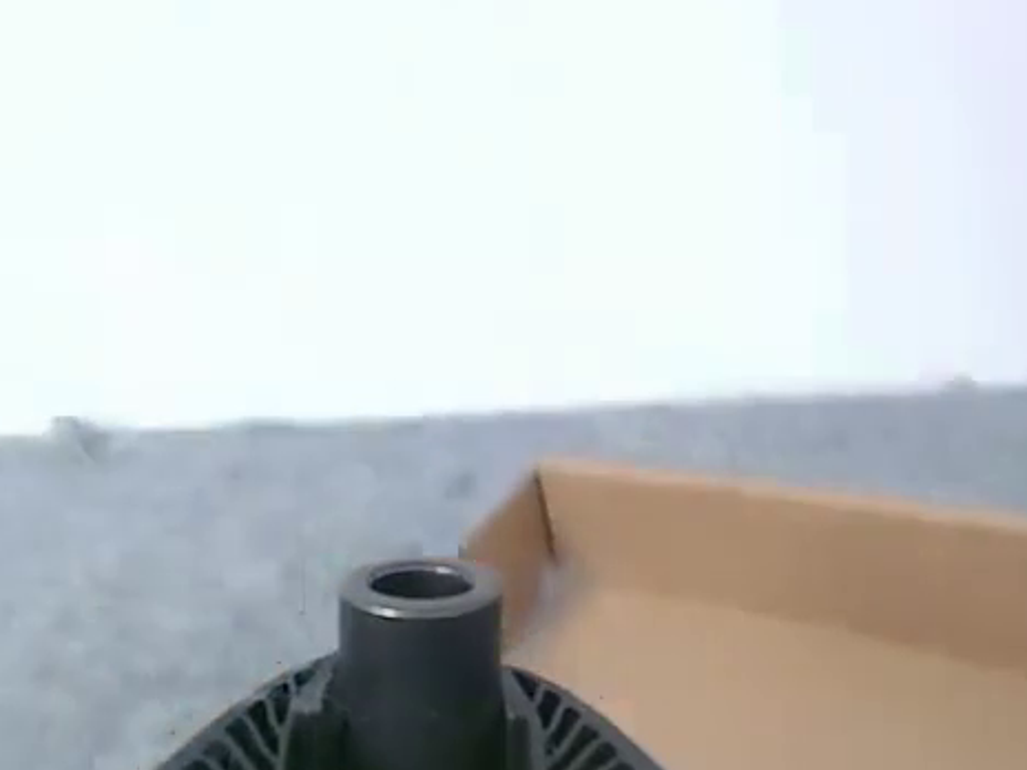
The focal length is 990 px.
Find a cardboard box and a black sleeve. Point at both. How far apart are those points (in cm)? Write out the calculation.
Cardboard box: pixel (859, 554), depth ~ 27.2 cm
Black sleeve: pixel (421, 709), depth ~ 11.2 cm
Offset in the image plane ~ 11.0 cm
Depth offset = 27.2 - 11.2 = 16.0 cm
Straight-line distance = sqrt(offset in the image plane**2 + depth offset**2) = sqrt(11.0**2 + 16.0**2) = 19.4 cm
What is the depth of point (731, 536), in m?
0.293
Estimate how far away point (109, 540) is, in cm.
44.4
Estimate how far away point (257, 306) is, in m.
0.470
